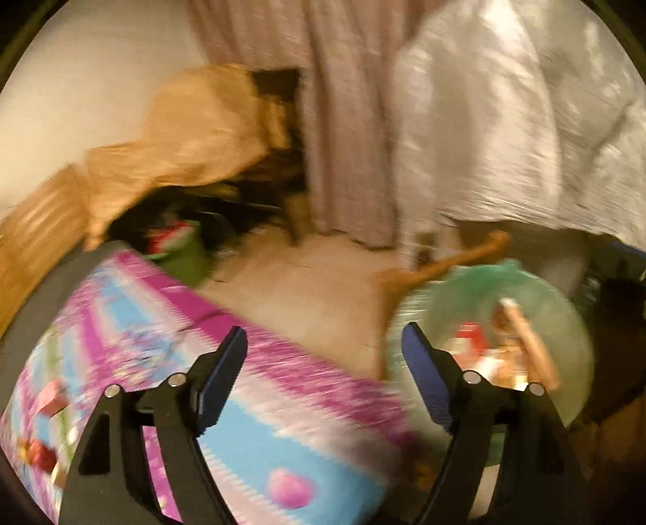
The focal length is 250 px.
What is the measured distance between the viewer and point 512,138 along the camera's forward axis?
30.2 centimetres

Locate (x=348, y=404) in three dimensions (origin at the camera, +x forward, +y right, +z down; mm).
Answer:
(225, 24, 142)

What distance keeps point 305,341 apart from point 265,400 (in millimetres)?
691

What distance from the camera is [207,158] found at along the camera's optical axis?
1.114 metres

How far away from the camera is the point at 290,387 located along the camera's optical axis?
24.1 centimetres

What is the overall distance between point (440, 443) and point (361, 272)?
98.2cm

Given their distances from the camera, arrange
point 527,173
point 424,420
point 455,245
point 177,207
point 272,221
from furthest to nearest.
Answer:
point 272,221, point 177,207, point 455,245, point 527,173, point 424,420

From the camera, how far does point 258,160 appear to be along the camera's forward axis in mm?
1199

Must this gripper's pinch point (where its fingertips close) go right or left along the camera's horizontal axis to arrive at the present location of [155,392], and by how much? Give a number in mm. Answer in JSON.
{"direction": "left", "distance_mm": 58}

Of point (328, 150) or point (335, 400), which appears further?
point (328, 150)

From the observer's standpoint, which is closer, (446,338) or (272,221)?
(446,338)

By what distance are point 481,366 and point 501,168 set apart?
34.3 cm

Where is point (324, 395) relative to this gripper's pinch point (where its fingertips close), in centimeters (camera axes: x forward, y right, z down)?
(10.3, -0.1, 10.0)

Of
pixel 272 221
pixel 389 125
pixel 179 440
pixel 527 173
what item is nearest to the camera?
pixel 179 440

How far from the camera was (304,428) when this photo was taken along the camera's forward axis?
0.663ft

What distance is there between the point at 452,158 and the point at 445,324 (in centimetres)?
42.7

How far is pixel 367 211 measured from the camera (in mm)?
1159

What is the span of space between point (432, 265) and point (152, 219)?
4.405 ft

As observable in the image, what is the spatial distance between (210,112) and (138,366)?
1354mm

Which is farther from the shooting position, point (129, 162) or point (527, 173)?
point (129, 162)

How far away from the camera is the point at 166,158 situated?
1065 millimetres

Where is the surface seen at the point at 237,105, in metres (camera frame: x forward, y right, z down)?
(1.139, -0.508, -0.926)

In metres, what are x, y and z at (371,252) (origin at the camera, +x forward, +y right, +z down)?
(1.252, 0.234, -0.071)

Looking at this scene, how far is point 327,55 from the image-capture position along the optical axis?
2.563ft

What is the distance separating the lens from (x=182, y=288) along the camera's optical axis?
0.441 meters

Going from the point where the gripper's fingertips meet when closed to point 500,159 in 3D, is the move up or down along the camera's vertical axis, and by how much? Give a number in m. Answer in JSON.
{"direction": "up", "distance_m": 0.231}

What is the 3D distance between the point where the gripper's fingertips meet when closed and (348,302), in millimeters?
907
